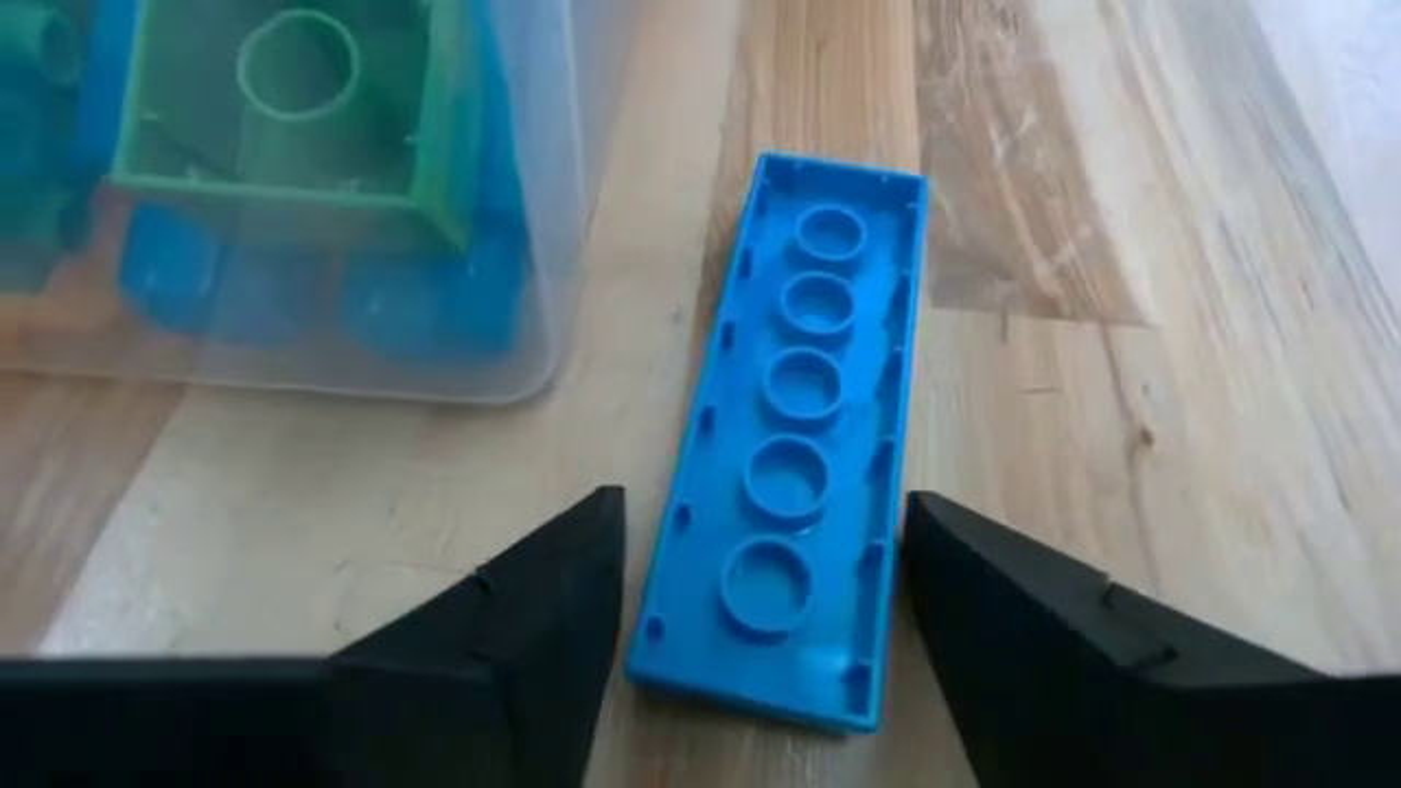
Let me know whether the flat light-blue brick at pixel (800, 416) exceeds 0.72 inches in width. Yes or no?
yes
Where along the depth axis is the flat light-blue brick at pixel (800, 416), counting from the camera? A rough figure will do.
4 inches
